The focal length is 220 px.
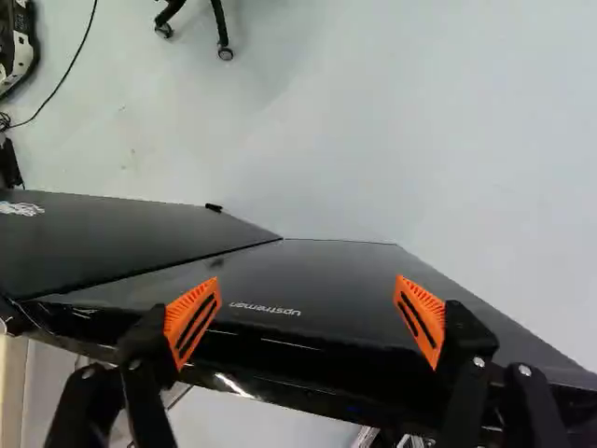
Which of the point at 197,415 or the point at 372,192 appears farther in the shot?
the point at 197,415

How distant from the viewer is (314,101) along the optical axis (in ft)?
3.073

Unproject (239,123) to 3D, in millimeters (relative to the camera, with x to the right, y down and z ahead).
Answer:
(-311, -497, 1021)

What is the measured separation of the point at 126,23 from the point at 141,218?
1384mm

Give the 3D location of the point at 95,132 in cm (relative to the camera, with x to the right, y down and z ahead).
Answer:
(-118.9, -56.1, 122.6)

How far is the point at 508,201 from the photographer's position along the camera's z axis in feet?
2.585

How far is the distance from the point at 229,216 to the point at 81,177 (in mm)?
1018

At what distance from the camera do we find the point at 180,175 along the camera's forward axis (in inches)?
43.44

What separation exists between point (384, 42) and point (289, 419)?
163.8 centimetres

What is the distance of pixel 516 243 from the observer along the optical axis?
78.5 centimetres

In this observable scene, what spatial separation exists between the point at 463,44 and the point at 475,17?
0.109m

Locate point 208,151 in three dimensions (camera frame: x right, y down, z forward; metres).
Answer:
(-0.470, -0.383, 1.062)

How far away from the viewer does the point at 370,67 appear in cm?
88.0

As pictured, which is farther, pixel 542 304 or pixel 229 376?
pixel 542 304

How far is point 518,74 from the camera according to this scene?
76.7 centimetres

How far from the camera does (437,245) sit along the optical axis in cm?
84.7

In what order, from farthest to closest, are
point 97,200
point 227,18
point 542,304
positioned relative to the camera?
point 227,18
point 542,304
point 97,200

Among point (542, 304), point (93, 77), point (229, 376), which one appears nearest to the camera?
point (229, 376)

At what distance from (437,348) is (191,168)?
47.84 inches

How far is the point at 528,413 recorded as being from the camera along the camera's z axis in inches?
3.20

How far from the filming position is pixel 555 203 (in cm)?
75.2

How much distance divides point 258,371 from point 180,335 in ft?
0.233

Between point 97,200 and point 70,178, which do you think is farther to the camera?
point 70,178
